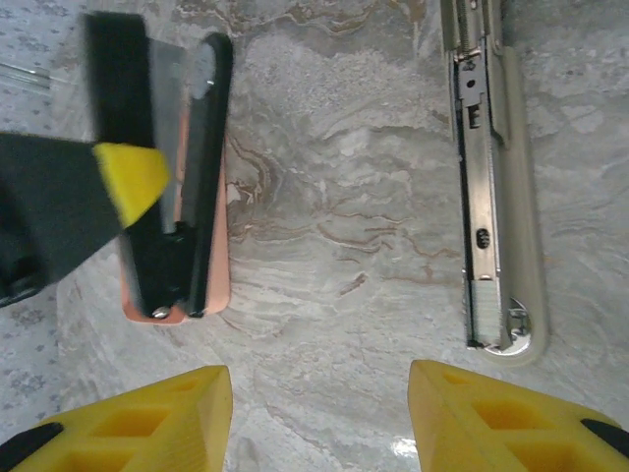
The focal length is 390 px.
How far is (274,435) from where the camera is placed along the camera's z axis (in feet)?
0.959

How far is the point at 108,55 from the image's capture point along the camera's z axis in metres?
0.168

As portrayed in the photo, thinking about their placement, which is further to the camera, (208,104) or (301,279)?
(301,279)

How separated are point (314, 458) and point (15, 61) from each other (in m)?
0.892

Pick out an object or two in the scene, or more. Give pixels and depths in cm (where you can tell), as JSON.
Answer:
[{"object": "ribbed grey block", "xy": [485, 312], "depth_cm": 16.5}, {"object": "salmon tray", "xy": [214, 285]}]

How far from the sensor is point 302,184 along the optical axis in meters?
0.280

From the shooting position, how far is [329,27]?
26.7cm

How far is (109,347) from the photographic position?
0.507m

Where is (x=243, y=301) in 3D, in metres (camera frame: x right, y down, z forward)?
(-0.061, 0.054, 0.322)

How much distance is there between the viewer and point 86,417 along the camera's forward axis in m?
0.067

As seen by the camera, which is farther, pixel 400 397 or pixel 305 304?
pixel 305 304

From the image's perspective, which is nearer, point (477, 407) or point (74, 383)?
point (477, 407)

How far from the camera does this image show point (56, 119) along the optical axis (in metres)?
0.704

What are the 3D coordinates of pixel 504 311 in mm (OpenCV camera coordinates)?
(80, 32, 163)

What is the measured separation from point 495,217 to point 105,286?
51.5 cm

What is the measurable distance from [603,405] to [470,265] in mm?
79

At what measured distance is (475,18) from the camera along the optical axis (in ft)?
0.570

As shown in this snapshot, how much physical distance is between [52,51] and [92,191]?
30.35 inches
